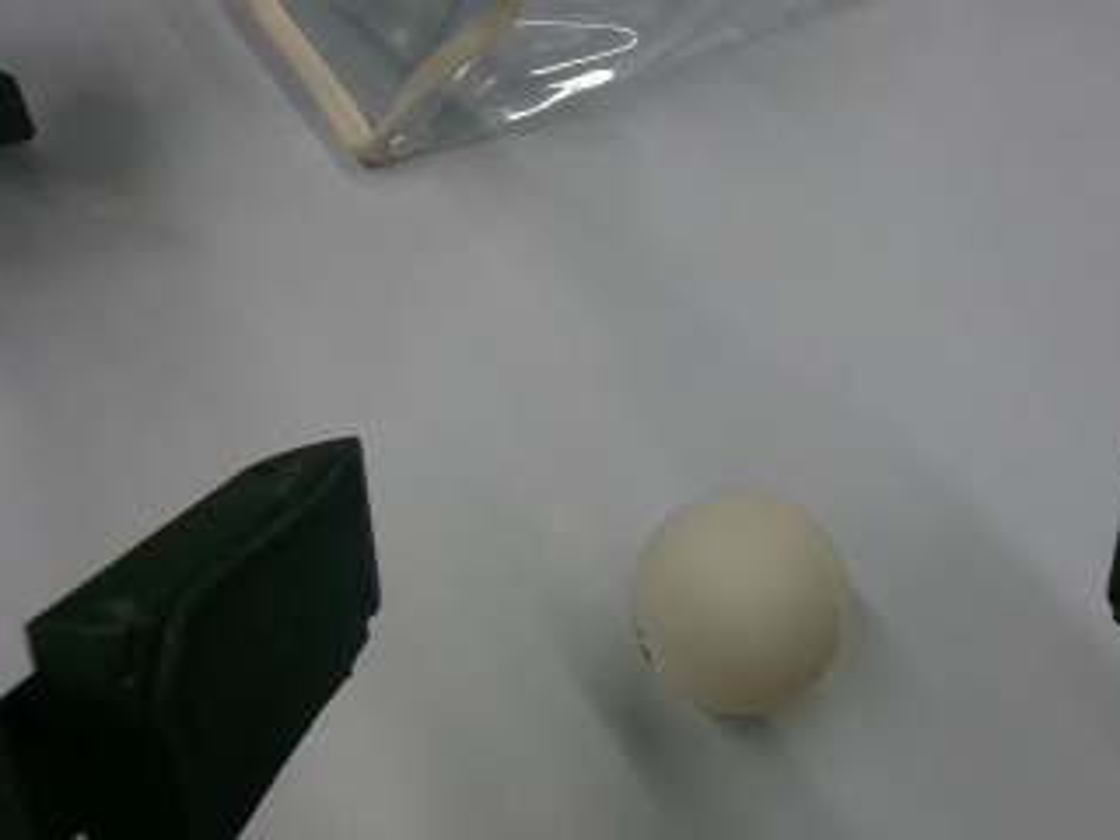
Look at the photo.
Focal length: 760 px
Hey, can you tell me if the white ball is wider than 8.7cm? Write 1 for yes and 0 for no.
0
Relative to the photo, should the white ball be pushed down or up so it arrives at the bag located at (428, 75)?
Up
Could you check if the bag located at (428, 75) is to the left or right of the white ball in this image?
Left
What is the depth of the white ball relative to the bag located at (428, 75), as seen from the camera: closer or farther?
Closer
